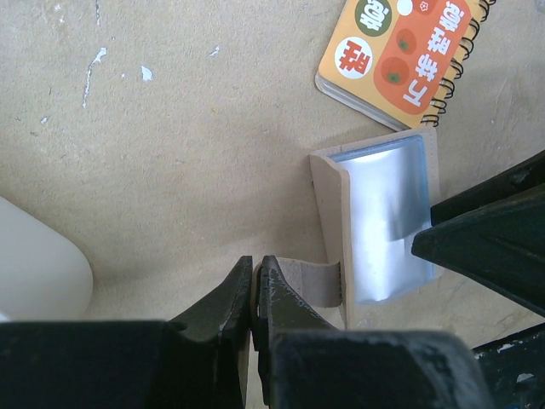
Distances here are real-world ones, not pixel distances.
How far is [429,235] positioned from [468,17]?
0.13 metres

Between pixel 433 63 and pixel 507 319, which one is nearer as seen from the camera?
pixel 433 63

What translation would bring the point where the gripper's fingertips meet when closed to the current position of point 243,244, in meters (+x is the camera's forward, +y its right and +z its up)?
(0.048, -0.012, 0.003)

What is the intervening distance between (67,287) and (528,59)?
321mm

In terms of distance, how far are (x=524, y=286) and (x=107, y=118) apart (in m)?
0.21

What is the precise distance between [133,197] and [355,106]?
0.14 m

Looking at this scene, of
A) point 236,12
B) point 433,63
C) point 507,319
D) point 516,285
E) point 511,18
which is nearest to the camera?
point 516,285

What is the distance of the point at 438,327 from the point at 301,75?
0.686ft

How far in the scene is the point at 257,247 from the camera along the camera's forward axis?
0.653ft

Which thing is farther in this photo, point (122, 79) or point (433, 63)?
point (433, 63)

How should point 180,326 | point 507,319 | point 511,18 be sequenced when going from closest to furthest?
point 180,326, point 511,18, point 507,319

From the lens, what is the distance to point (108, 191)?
17.2 cm

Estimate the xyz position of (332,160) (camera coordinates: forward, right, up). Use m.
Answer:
(0.171, 0.029, 0.024)

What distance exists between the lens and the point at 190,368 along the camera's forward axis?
0.138 feet

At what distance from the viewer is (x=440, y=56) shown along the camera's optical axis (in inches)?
7.63

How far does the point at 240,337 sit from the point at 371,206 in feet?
0.45

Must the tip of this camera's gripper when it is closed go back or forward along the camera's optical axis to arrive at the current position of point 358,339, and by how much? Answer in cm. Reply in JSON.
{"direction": "back", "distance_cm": 11.5}

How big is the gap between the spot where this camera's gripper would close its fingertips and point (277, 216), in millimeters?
55

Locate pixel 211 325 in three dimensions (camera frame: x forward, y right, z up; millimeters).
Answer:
(74, -15, -27)

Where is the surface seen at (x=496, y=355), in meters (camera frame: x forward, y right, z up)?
(0.269, 0.181, -0.122)

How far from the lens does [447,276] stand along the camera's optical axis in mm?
243

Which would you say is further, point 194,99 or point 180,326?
point 194,99

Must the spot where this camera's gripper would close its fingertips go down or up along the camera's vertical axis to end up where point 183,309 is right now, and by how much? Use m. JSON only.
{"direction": "down", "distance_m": 0.035}

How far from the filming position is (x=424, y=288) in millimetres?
240

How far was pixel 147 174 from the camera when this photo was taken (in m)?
0.17

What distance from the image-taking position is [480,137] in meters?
0.23

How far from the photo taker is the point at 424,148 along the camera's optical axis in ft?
0.64
